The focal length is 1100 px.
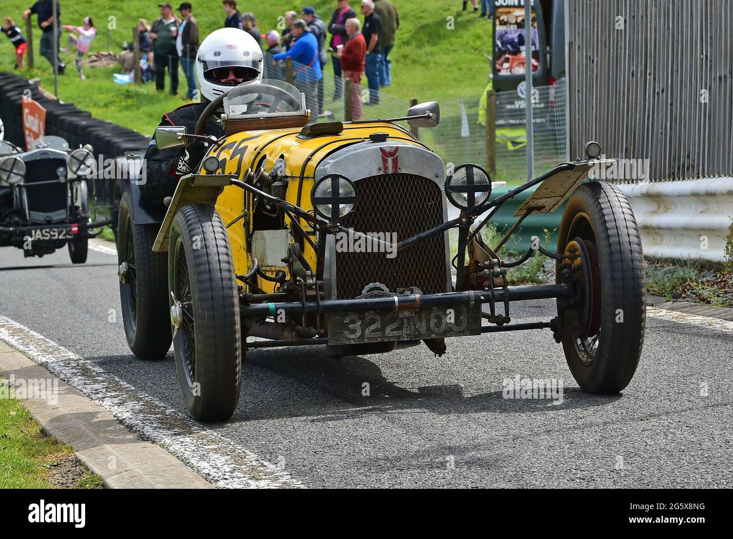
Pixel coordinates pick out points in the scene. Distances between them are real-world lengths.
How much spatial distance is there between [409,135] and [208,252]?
1575 mm

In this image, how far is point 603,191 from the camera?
17.5ft

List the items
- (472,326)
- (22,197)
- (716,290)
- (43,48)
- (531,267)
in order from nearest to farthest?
(472,326)
(716,290)
(531,267)
(22,197)
(43,48)

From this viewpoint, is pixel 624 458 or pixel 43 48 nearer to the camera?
pixel 624 458

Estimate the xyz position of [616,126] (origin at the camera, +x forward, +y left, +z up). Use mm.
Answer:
(10461, -2380, 1366)

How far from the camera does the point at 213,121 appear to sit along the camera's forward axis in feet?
23.3

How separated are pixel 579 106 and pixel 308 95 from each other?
7.51m

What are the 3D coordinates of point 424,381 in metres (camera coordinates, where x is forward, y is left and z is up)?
(5.89, -0.31, -0.60)

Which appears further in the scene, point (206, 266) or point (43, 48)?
point (43, 48)

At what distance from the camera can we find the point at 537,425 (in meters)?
4.75

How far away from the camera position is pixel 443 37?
132ft

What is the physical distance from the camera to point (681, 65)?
9.48 m

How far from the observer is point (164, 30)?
78.4 feet

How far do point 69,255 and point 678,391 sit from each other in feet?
36.0

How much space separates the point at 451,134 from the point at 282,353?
9856 millimetres

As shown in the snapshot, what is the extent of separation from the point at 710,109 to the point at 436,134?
7789mm

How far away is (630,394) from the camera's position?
5289 mm

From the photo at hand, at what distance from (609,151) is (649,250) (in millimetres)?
1437

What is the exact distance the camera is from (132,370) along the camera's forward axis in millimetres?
6680

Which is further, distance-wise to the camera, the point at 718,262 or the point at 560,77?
the point at 560,77

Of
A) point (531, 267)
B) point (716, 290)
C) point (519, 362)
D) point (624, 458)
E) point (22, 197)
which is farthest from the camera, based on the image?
point (22, 197)

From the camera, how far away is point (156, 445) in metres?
4.69

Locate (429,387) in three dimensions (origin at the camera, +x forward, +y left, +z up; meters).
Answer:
(5.73, -0.33, -0.61)
